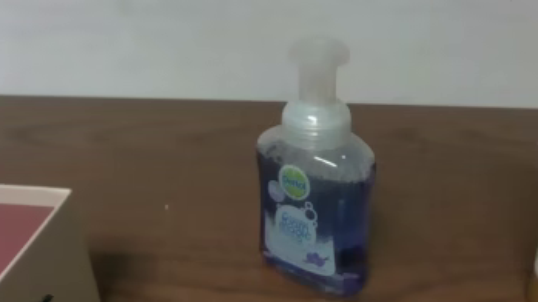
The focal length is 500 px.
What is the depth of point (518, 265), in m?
0.366
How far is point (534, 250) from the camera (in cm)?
38.2
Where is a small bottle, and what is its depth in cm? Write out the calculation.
Position in the image: (316, 161)
Edges: (259, 166), (373, 166)
Apparent size = 373 − 259 = 114 px
True size ≈ 7.2 cm
Depth = focal length × true size ÷ apparent size = 500 × 7.2 ÷ 114 = 31.6 cm
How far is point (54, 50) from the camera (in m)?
0.599
